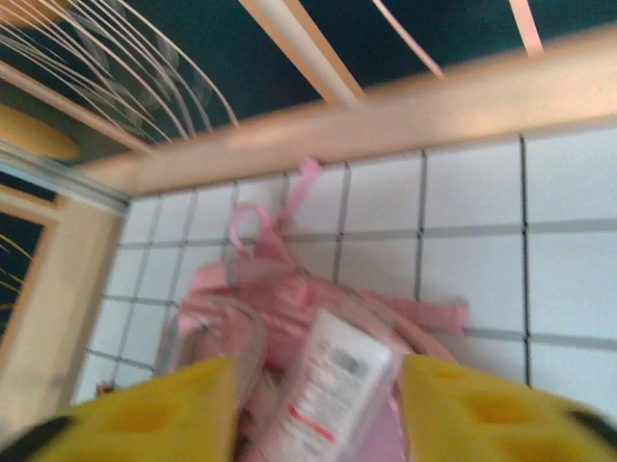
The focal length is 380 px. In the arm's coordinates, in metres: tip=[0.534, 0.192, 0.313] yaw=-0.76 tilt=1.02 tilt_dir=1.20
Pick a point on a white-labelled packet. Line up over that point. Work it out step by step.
White-labelled packet: pixel (333, 385)
Where the gripper would land: (500, 399)
Gap right in the image ≈ -0.118 m
Gap up in the image ≈ 0.014 m
Image right, in the arm's axes = (cos(yaw), sin(yaw)) = (cos(-0.76), sin(-0.76)) = (0.725, -0.689)
Image up, in the arm's axes = (-sin(yaw), cos(yaw)) = (0.689, 0.725)
Move = gap right · image right + gap up · image up = -0.118 · (0.725, -0.689) + 0.014 · (0.689, 0.725) = (-0.076, 0.091) m
New position = tip + move = (0.534, 0.192) + (-0.076, 0.091) = (0.458, 0.283) m
Length of the move = √((-0.076)² + 0.091²) = 0.119 m
Lined up before the move (within 0.02 m)? 0.119 ≥ 0.02, so no
